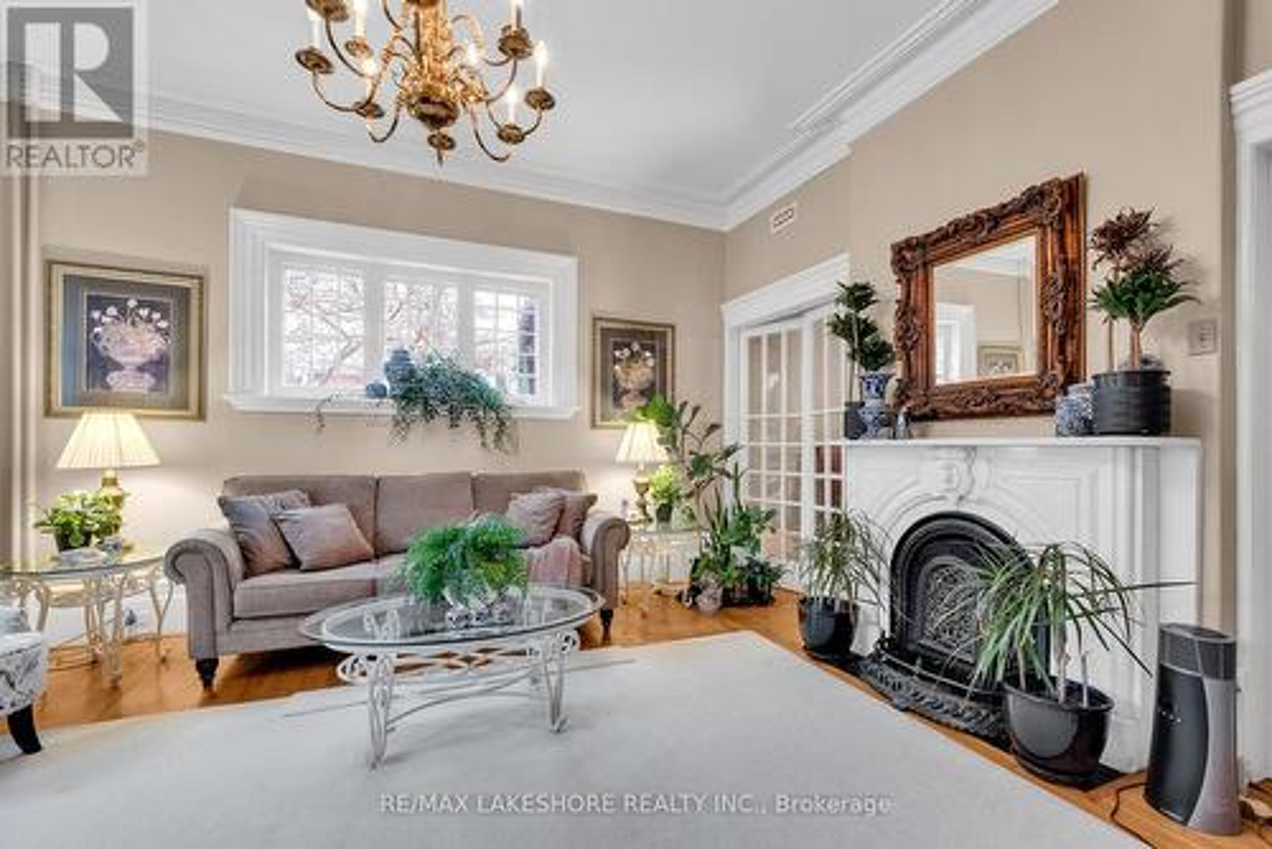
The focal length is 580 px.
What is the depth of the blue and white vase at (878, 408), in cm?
307.4
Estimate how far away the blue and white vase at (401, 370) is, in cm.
389.1
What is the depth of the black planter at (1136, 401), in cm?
195.2
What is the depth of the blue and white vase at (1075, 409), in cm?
217.4
